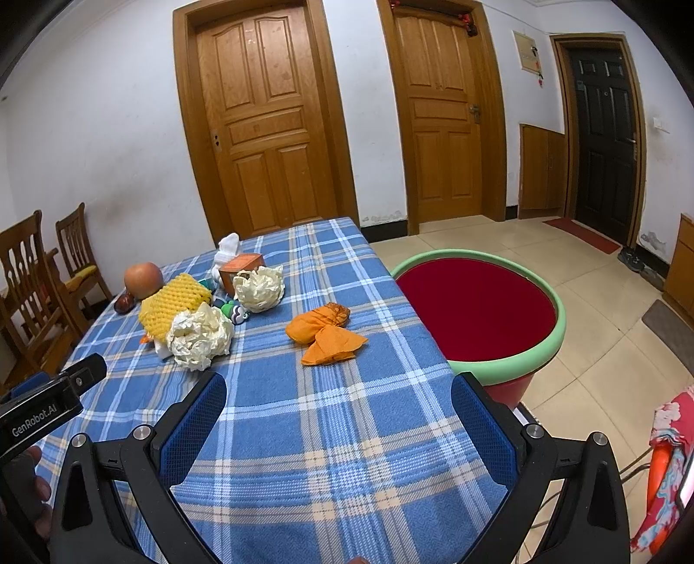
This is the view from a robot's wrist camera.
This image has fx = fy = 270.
Q: Measure the point at (246, 421) to the point at (241, 165), straight line. (in centimeters)
A: roughly 183.8 cm
Q: Compared with the point at (336, 239), is the point at (184, 336) farther from the camera?
A: no
Q: Please tell me the depth of the point at (469, 116) as seen from the camera. (in centimeters)
A: roughly 164.3 cm
Q: depth from camera for the point at (309, 457)
(in centimeters)
A: roughly 15.0 cm
Q: Find the distance between the point at (184, 336) and the point at (336, 239). (in centimeters)
A: roughly 30.2 cm
Q: Camera distance of the point at (246, 421) (centimeters)?
A: roughly 17.9 cm
